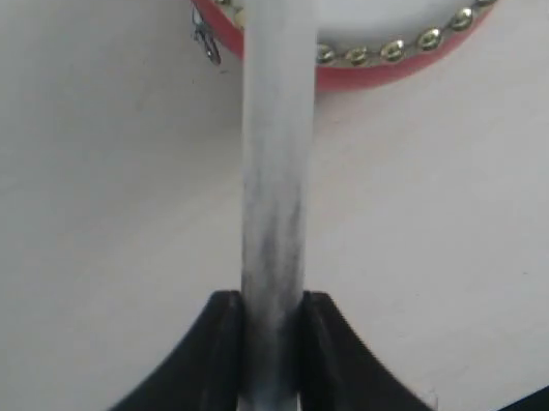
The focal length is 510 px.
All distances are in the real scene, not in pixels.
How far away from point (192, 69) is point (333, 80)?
108mm

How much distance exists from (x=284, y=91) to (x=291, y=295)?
0.133 feet

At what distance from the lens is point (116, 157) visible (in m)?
0.286

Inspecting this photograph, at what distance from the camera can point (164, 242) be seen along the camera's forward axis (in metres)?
0.294

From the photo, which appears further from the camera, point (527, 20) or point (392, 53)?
point (527, 20)

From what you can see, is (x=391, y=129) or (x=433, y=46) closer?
(x=433, y=46)

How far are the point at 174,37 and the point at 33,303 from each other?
0.176 meters

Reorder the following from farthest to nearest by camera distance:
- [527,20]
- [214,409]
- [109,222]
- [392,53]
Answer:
[109,222]
[527,20]
[392,53]
[214,409]

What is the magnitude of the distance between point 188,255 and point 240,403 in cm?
19.1

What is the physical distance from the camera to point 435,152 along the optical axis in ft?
0.909

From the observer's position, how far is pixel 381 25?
165 mm

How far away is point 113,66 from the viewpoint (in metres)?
0.276

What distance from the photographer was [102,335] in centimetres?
30.7

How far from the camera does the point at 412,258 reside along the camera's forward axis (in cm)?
28.9

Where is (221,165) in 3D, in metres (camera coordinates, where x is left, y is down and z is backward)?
(0.030, -0.023, -0.284)

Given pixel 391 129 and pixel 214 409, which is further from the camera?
pixel 391 129

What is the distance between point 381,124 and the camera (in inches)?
10.85

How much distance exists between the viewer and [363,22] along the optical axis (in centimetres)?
16.5

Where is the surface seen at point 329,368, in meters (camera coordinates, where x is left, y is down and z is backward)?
(-0.009, 0.026, -0.084)

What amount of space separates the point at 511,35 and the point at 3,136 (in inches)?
10.95

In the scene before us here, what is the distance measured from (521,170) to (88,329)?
0.262m

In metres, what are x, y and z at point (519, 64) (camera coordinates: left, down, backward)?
(-0.127, -0.073, -0.266)

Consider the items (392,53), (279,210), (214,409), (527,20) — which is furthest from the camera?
(527,20)
